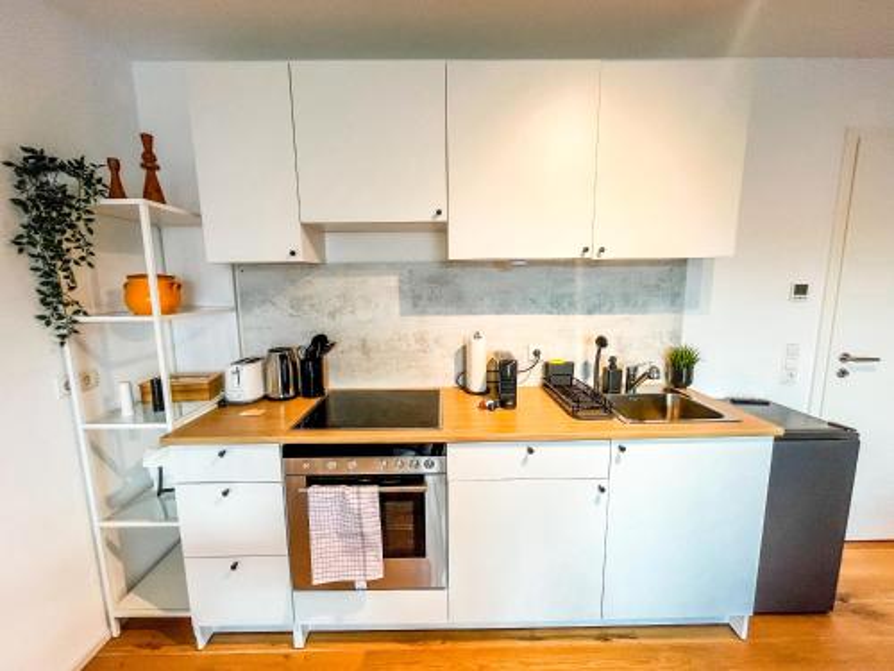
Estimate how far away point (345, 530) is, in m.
1.458
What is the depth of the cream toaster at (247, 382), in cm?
177.1
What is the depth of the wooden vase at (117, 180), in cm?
150.1
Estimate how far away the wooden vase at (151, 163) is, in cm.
160.3
